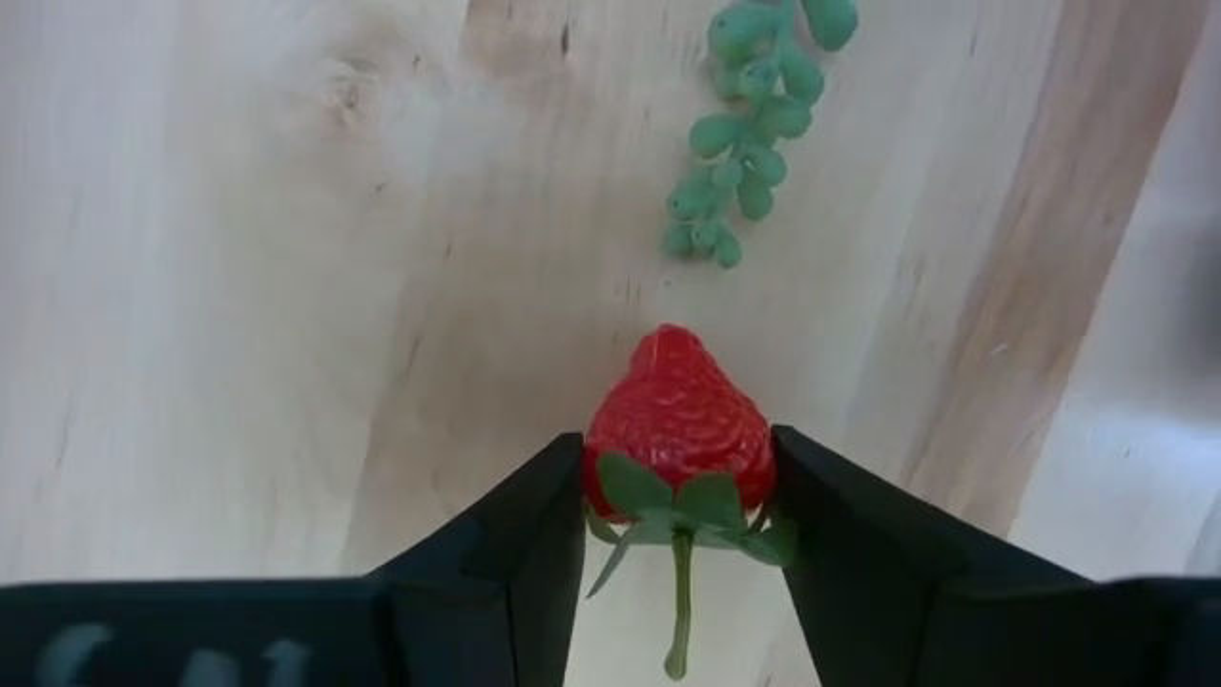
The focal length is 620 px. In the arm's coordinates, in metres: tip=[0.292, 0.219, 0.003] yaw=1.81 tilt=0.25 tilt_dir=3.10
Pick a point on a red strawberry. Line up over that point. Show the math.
Red strawberry: pixel (678, 430)
Spot straight below the gripper: (673, 457)
Error right in the image ~ -0.002 m
Error up in the image ~ 0.010 m
Image right, in the arm's axes = (cos(yaw), sin(yaw)) = (cos(1.81), sin(1.81)) = (-0.237, 0.972)
Image up, in the arm's axes = (-sin(yaw), cos(yaw)) = (-0.972, -0.237)
Move = error right * image right + error up * image up = -0.002 * (-0.237, 0.972) + 0.010 * (-0.972, -0.237) = (-0.009, -0.004) m
New position = tip + move = (0.292, 0.219) + (-0.009, -0.004) = (0.283, 0.215) m
Distance to move = sqrt((-0.009)**2 + (-0.004)**2) = 0.010 m
Lined up to begin with (within 0.02 m)? 0.010 < 0.02, so yes
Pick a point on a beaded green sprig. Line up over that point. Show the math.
Beaded green sprig: pixel (754, 115)
Spot straight below the gripper: (673, 457)
Error right in the image ~ 0.013 m
Error up in the image ~ 0.060 m
Image right, in the arm's axes = (cos(yaw), sin(yaw)) = (cos(1.81), sin(1.81)) = (-0.237, 0.972)
Image up, in the arm's axes = (-sin(yaw), cos(yaw)) = (-0.972, -0.237)
Move = error right * image right + error up * image up = 0.013 * (-0.237, 0.972) + 0.060 * (-0.972, -0.237) = (-0.061, -0.002) m
New position = tip + move = (0.292, 0.219) + (-0.061, -0.002) = (0.231, 0.217) m
Distance to move = sqrt((-0.061)**2 + (-0.002)**2) = 0.061 m
Lined up to begin with (within 0.02 m)? 0.061 >= 0.02, so no
